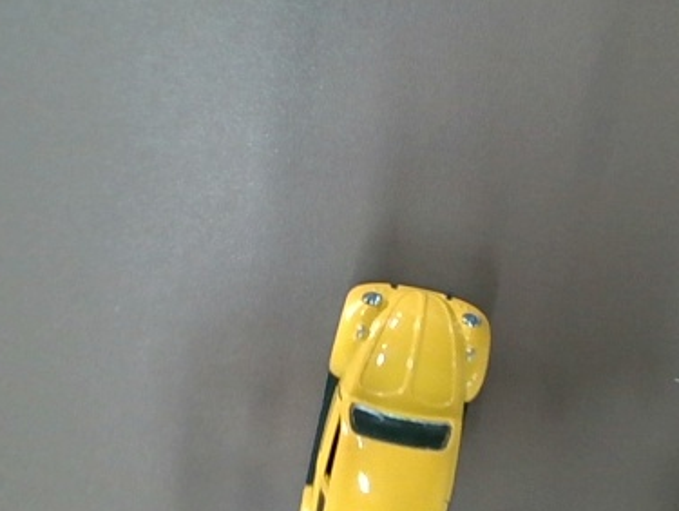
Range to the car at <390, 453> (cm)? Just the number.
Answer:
19.6
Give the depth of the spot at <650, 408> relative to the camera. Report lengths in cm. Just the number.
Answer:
22.5
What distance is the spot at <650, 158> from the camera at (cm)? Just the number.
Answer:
21.8
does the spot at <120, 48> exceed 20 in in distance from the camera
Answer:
No
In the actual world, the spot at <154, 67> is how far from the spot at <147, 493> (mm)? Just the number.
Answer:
137
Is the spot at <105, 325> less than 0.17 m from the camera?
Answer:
No
